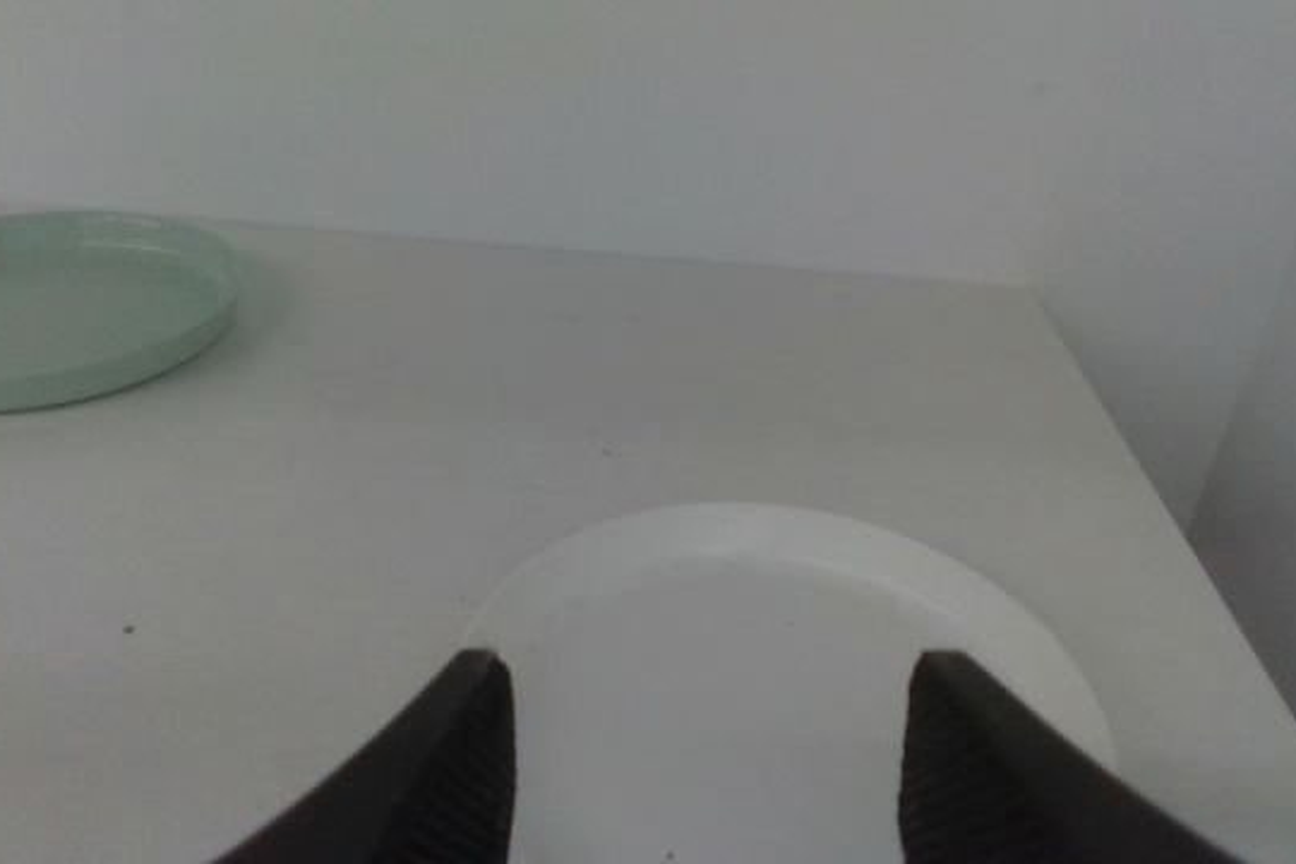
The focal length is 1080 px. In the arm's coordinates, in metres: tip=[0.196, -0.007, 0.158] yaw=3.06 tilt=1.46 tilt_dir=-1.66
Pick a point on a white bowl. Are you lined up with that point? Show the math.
White bowl: at (793, 649)
Where the gripper would land, going straight down: below the image
Gap right in the image: about 0.042 m
Gap up in the image: about 0.192 m
Image right, in the arm's axes = (cos(yaw), sin(yaw)) = (cos(3.06), sin(3.06)) = (-0.997, 0.082)
Image up, in the arm's axes = (-sin(yaw), cos(yaw)) = (-0.082, -0.997)
Move = gap right * image right + gap up * image up = 0.042 * (-0.997, 0.082) + 0.192 * (-0.082, -0.997) = (-0.058, -0.188) m
New position = tip + move = (0.196, -0.007) + (-0.058, -0.188) = (0.138, -0.195) m
Length of the move = sqrt((-0.058)^2 + (-0.188)^2) = 0.197 m
Lined up (within 0.02 m)? 0.197 >= 0.02, so no
